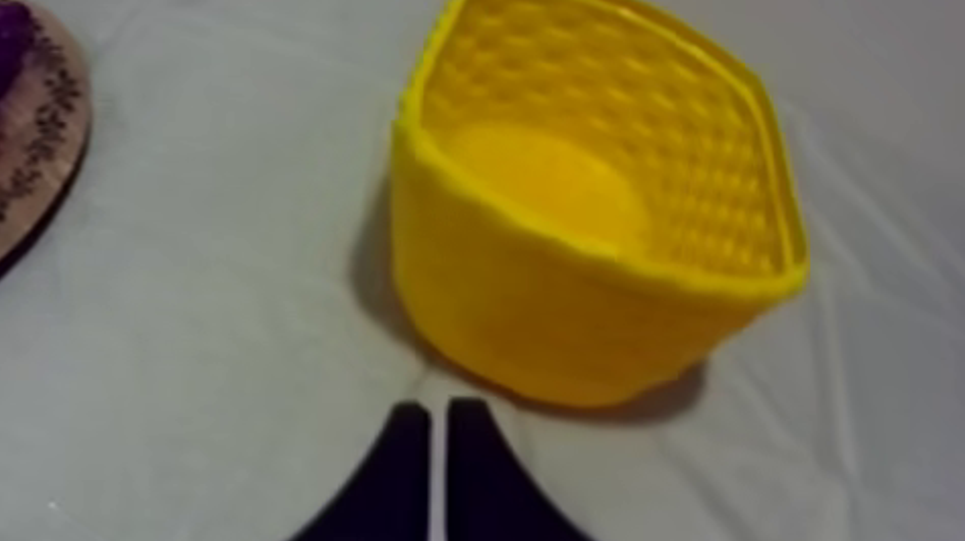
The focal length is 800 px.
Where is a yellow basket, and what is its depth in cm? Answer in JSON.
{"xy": [644, 269], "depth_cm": 27.0}
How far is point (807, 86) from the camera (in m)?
0.643
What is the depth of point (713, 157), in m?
0.430
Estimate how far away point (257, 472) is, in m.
0.288
